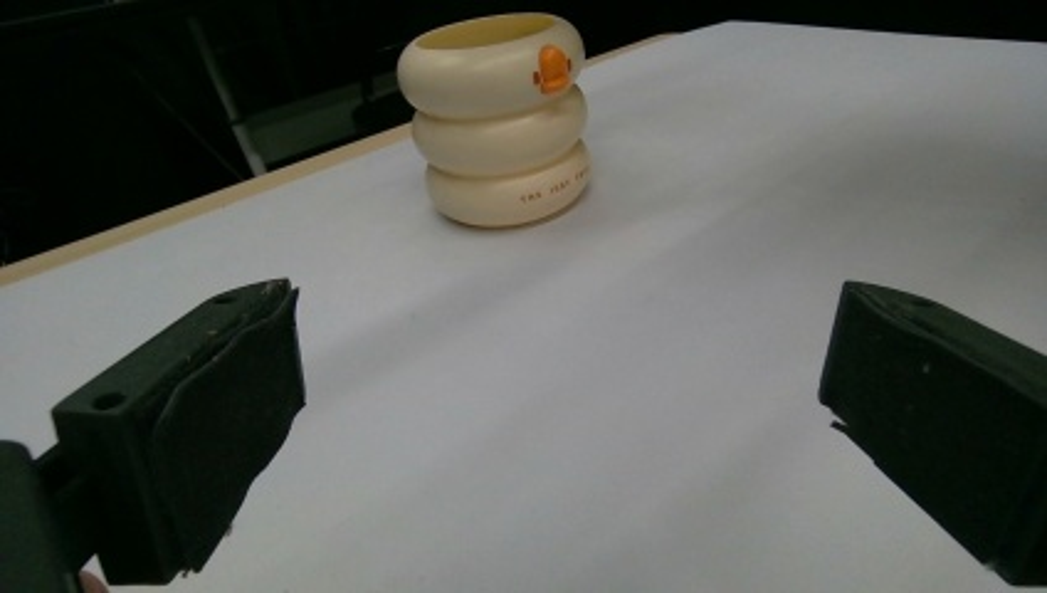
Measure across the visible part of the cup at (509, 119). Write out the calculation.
Real size ~ 9.5 cm
Opposite edges: (413, 124), (585, 116)
Size in the image = sqrt((585 - 413)**2 + (124 - 116)**2) = 172 px
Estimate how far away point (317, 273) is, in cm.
30.5
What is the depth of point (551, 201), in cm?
30.5
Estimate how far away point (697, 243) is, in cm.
28.0
